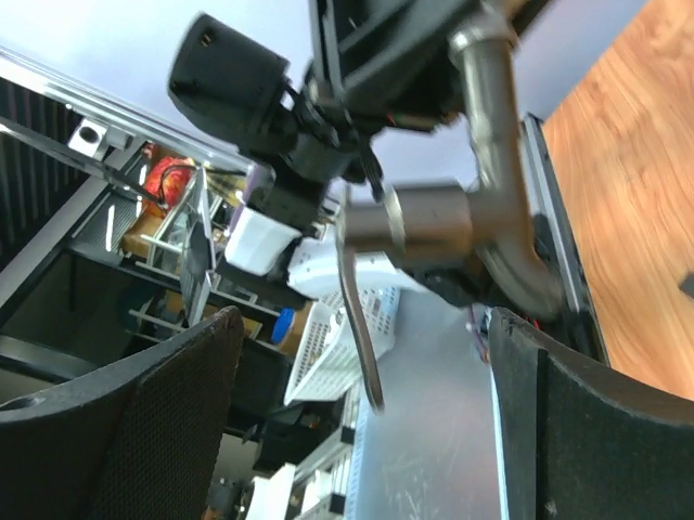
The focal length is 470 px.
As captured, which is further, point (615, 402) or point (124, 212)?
point (124, 212)

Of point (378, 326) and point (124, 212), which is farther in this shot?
point (124, 212)

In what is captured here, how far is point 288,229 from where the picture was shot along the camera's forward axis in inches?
16.34

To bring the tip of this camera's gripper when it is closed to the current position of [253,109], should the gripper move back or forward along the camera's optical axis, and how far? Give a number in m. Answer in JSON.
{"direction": "forward", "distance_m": 0.144}

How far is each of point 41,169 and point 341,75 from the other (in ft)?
13.683

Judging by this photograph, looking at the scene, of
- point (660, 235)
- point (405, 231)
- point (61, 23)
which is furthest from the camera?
point (61, 23)

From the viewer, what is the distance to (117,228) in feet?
12.964

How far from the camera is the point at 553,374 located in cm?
9.0

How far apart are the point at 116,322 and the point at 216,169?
144.55 inches

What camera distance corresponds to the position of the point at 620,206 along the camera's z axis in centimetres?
39.8

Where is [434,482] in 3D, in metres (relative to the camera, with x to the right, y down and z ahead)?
(0.099, 0.250, 0.516)

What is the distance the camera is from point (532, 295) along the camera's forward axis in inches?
6.06

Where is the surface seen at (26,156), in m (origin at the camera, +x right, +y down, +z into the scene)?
(-2.270, -0.738, 3.490)

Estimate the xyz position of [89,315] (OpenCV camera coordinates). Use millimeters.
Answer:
(-2050, 447, 3899)

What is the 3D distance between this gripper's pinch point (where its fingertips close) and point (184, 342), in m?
0.058

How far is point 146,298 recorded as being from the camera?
404.2cm

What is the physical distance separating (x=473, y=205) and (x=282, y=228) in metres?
0.286

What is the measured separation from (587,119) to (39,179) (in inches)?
162.19

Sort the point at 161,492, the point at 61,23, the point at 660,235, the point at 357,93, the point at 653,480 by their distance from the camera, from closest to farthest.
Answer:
the point at 653,480 → the point at 161,492 → the point at 357,93 → the point at 660,235 → the point at 61,23

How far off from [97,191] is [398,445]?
3.995 meters

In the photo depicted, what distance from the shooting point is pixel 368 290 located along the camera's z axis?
808mm

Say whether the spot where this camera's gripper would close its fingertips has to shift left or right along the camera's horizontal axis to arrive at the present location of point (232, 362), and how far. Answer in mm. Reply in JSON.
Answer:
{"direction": "left", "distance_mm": 40}

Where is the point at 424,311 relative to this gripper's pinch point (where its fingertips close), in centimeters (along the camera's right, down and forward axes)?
(11.7, 6.3, 58.2)

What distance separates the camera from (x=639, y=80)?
1.448 ft

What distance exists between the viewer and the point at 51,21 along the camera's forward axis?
25.96 inches

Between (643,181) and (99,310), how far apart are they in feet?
13.851

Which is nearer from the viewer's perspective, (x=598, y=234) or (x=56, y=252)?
(x=598, y=234)
